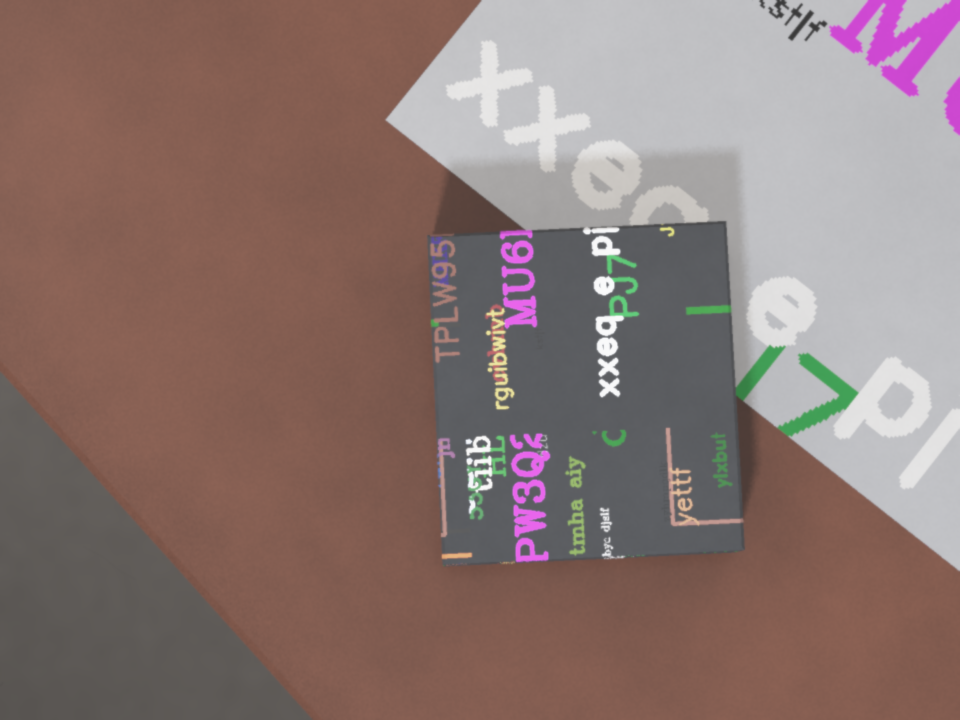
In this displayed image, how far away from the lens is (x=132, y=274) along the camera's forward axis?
27.70 inches

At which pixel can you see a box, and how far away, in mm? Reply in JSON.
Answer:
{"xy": [585, 393], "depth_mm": 670}

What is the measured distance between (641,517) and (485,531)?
0.04 m

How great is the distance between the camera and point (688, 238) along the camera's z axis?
0.67 metres

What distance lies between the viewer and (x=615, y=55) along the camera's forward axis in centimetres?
70.8

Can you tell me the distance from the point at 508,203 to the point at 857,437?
10.7cm

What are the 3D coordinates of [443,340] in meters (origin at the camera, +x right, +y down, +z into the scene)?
(-0.009, -0.005, 0.672)

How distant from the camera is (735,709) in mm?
694

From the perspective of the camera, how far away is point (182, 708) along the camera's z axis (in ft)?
5.28

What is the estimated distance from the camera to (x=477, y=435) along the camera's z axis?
67.0cm

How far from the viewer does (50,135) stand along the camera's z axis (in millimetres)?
707

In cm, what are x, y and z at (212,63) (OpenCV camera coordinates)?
(-6.9, -7.6, 70.9)

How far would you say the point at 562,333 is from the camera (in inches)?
26.45

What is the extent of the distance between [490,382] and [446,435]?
0.02 m

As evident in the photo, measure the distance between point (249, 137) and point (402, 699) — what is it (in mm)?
148
